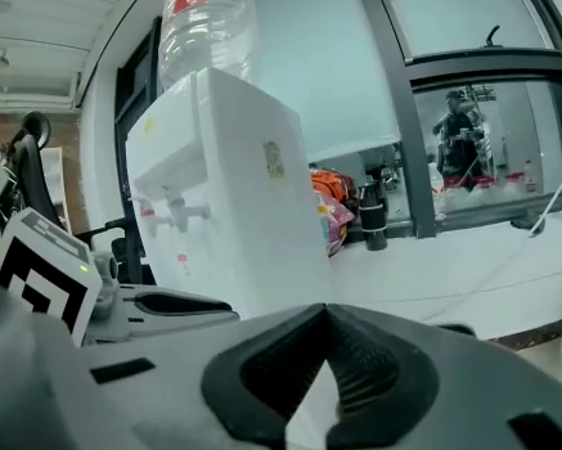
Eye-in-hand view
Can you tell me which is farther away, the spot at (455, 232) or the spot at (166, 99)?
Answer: That would be the spot at (455, 232).
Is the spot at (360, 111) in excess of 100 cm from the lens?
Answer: no
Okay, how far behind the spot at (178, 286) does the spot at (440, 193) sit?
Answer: Depth difference is 15.5 cm.
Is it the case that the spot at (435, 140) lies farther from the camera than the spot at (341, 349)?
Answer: yes
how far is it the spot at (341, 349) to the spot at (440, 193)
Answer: Just about 75.4 cm.
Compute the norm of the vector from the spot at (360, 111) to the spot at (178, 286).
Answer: Straight line: 87.5 cm.
